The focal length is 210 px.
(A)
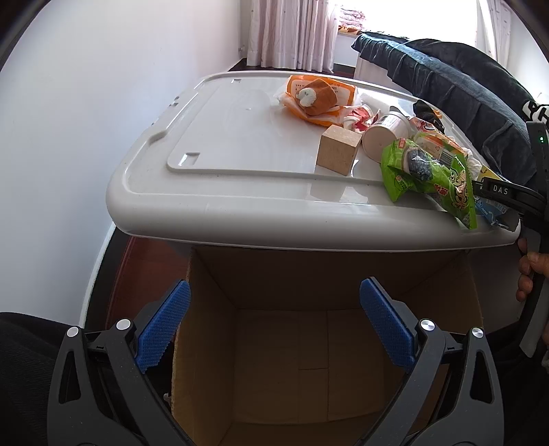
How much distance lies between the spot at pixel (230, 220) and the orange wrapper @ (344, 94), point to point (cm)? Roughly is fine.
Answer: 25 centimetres.
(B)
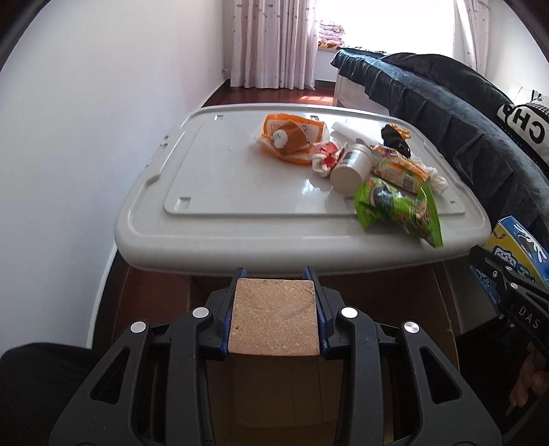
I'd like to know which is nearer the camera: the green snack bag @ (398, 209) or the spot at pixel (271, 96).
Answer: The green snack bag @ (398, 209).
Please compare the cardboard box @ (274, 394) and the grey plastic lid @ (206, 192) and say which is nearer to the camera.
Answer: The grey plastic lid.
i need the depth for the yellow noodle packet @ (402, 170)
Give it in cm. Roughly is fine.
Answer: 27 centimetres.
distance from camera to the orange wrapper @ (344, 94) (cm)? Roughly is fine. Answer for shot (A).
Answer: 26 centimetres.
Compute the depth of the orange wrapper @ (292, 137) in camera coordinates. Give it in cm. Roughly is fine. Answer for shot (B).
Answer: 30 centimetres.
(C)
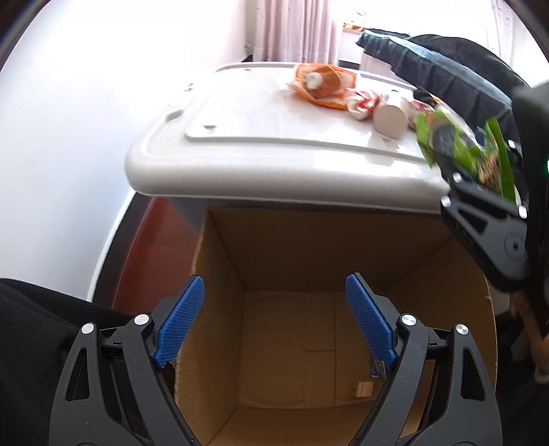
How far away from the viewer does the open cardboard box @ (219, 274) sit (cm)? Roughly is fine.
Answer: 27 centimetres.
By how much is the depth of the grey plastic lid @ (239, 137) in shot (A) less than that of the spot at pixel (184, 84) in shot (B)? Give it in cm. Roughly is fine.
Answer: 65 centimetres.
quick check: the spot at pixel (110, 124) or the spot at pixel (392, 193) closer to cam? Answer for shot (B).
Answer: The spot at pixel (392, 193).
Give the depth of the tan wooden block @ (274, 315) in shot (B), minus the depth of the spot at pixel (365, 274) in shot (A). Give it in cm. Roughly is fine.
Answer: -17 centimetres.
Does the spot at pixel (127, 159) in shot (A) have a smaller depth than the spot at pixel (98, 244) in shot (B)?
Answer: Yes.
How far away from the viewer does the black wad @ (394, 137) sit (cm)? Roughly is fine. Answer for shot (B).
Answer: 32 centimetres.
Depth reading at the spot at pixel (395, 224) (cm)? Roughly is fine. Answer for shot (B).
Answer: 25 centimetres.
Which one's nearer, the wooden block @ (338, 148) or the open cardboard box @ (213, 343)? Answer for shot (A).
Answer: The wooden block.
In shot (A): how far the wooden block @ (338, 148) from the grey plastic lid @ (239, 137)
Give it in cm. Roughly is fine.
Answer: 12 centimetres.
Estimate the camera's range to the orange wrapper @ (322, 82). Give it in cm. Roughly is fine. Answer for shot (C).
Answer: 25 centimetres.
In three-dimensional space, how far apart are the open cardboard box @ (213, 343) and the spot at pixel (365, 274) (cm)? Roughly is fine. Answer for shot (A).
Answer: 23 centimetres.
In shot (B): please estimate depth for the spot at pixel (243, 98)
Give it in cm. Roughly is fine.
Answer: 156 centimetres.
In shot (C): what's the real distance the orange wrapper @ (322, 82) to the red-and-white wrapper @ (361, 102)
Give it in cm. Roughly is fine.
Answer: 6 centimetres.
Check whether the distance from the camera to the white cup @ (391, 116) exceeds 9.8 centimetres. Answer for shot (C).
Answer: Yes.
